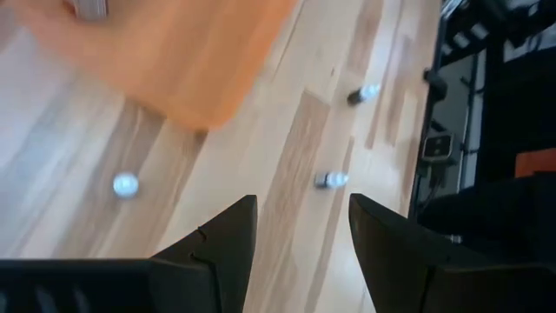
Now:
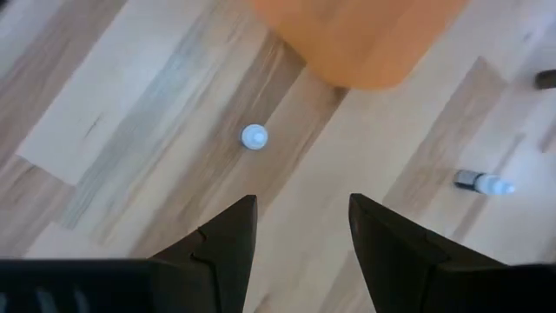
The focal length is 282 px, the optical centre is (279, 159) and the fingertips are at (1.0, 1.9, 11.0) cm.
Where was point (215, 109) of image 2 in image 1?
[85, 171]
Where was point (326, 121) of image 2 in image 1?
[194, 161]
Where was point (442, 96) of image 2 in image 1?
[285, 124]
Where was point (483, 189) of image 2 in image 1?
[330, 184]
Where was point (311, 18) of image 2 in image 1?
[162, 81]
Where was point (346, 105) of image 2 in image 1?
[208, 144]
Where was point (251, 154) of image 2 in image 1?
[131, 203]
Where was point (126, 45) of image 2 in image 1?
out of view
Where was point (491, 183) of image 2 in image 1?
[334, 177]
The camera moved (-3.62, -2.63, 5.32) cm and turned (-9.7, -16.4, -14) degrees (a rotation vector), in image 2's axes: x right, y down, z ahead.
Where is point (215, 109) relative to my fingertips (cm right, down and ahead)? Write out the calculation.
Match in image 1: (85, 171)
Lens distortion: small, but the shift is too small to rely on once the turn is undone
Depth ≈ 22.4 cm
Right of the camera = (x − centre x) × depth / focal length = (215 − 279) × 22.4 / 282 = -5.1 cm
Down from the camera = (y − centre y) × depth / focal length = (109 − 159) × 22.4 / 282 = -4.0 cm
From the fingertips = (right, down, depth) − fingertips = (-5.1, -4.0, 22.4) − (1.0, 1.9, 11.0) = (-6.1, -5.9, 11.4) cm
Between the fingers? no
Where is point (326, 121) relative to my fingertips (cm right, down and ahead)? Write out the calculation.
Match in image 1: (194, 161)
Lens distortion: small
Without the rotation = (194, 161) rotated by (9.7, 16.4, 14) degrees = (284, 103)
Disparity in x = 284 − 326 = -42 px
Pixels from centre = 284 − 279 = 5 px
Depth = (focal length × move right − pixels from centre × move ahead) / disparity = (282 × (-3.62) − 5 × 5.32) / (-42) = (-1020.84 − 26.6) / (-42) = -1047.44 / (-42) = 24.9 cm
Right of the camera = (x − centre x) × depth / focal length = (326 − 279) × 24.9 / 282 = 4.1 cm
Down from the camera = (y − centre y) × depth / focal length = (121 − 159) × 24.9 / 282 = -3.4 cm
From the fingertips = (right, down, depth) − fingertips = (4.1, -3.4, 24.9) − (1.0, 1.9, 11.0) = (3.1, -5.3, 13.9) cm
Between the fingers? no
